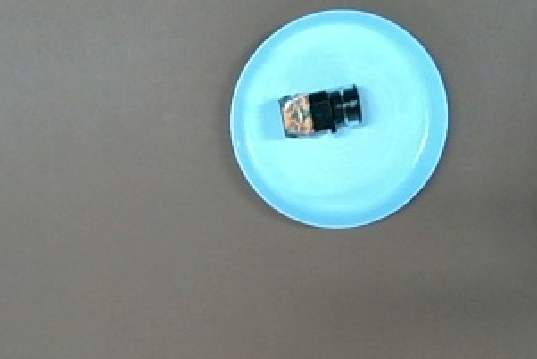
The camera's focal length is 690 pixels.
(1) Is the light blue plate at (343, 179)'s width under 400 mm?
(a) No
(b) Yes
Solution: (b) Yes
